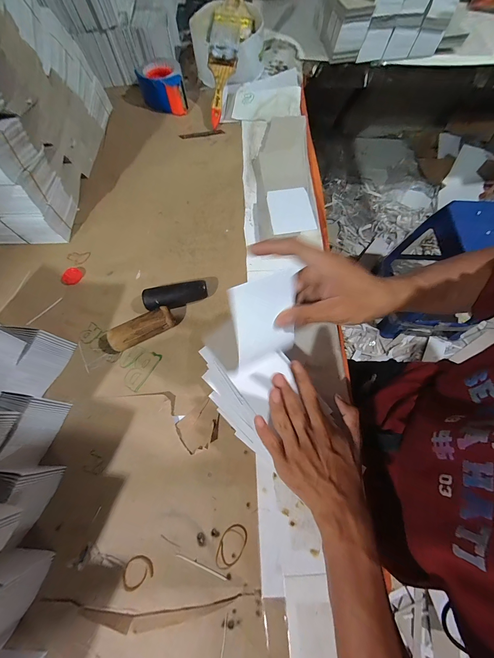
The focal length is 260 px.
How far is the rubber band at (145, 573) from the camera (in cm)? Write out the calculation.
Opposite edges: (136, 555), (136, 590)
Real size ≈ 4.2 cm
Apparent size = 590 - 555 = 35 px
Depth = focal length * real size / apparent size = 260 * 4.2 / 35 = 31.2 cm
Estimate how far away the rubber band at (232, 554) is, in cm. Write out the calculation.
Opposite edges: (239, 523), (224, 569)
Real size ≈ 6.0 cm
Apparent size = sqrt((239 - 224)^2 + (569 - 523)^2) = 48 px
Depth = focal length * real size / apparent size = 260 * 6.0 / 48 = 32.5 cm
